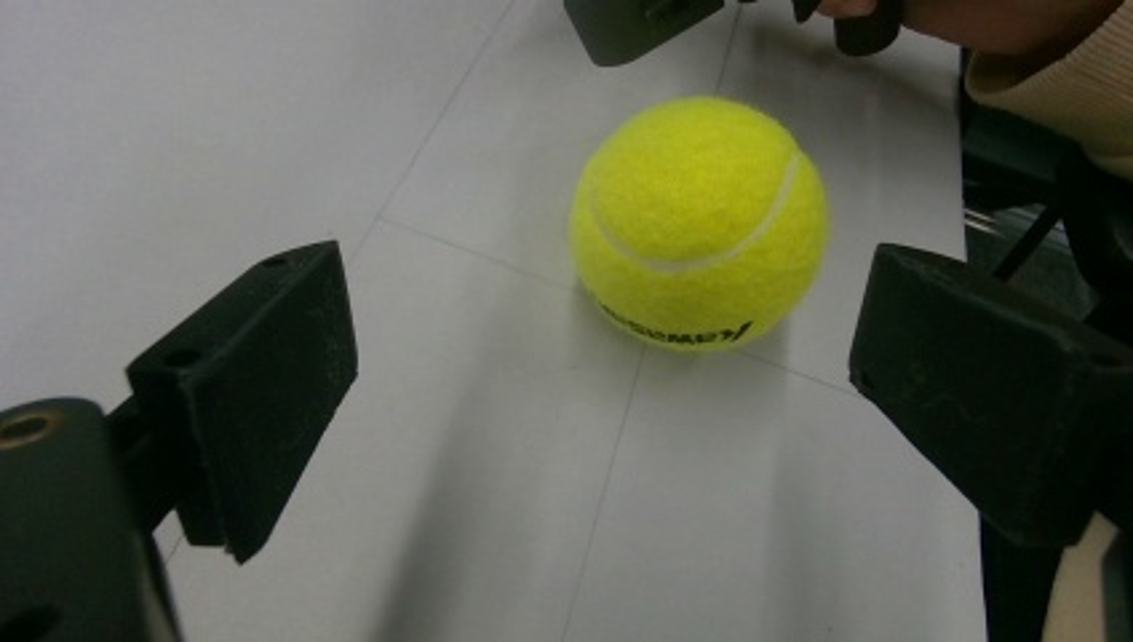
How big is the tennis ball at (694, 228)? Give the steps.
Actual span: about 6.3 cm
Edges: (607, 316), (788, 134)
Span in pixels = sqrt((788 - 607)^2 + (316 - 134)^2) = 257 px
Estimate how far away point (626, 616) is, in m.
0.14
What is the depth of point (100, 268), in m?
0.16
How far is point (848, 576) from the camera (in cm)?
15.5
